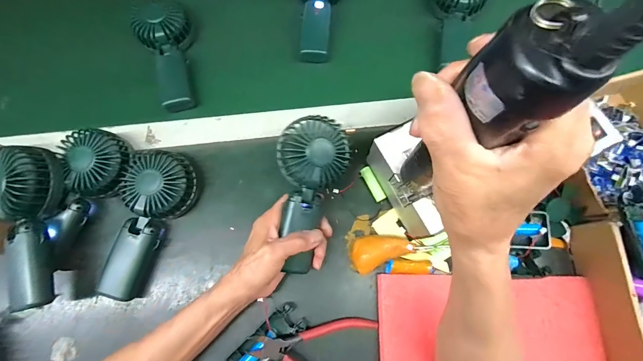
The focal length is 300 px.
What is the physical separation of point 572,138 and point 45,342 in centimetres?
53.7

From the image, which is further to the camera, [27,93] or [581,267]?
[27,93]

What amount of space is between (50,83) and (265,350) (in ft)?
3.824

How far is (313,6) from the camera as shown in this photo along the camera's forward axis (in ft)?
1.499

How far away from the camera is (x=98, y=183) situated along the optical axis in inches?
14.54

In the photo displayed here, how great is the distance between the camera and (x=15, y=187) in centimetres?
31.9

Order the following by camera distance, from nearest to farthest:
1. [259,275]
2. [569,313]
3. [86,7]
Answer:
[259,275] < [569,313] < [86,7]

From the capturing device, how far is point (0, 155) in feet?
1.094

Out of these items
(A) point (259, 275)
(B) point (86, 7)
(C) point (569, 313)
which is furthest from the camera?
(B) point (86, 7)

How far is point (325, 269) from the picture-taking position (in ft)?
1.643

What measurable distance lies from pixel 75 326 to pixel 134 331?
7.3cm

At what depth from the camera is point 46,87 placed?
97.8 centimetres

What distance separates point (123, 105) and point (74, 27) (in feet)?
1.259

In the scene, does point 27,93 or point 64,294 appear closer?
point 64,294

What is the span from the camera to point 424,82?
13.4 cm

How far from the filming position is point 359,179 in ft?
1.338

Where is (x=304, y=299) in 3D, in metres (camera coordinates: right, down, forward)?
(-0.028, 0.196, 0.490)

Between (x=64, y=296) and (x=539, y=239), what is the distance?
1.918ft

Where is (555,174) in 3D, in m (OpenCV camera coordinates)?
(0.112, -0.003, 0.142)

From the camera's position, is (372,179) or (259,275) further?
(372,179)

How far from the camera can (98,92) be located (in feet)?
3.775

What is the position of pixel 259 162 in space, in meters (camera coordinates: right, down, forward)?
(-0.085, -0.024, 0.408)

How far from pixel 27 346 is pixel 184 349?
0.209 meters
